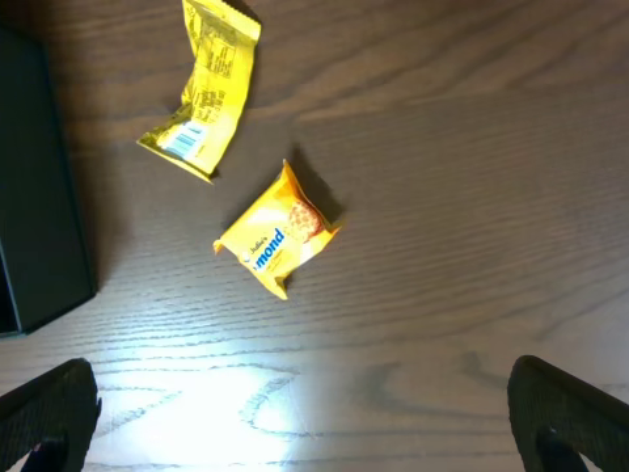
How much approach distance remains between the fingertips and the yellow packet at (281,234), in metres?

Roughly 0.178 m.

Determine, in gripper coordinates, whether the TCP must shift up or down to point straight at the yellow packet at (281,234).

Down.

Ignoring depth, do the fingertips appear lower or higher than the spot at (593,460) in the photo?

Higher.

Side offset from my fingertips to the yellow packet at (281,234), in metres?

0.011 m to the left.

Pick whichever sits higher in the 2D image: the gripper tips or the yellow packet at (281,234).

The yellow packet at (281,234).

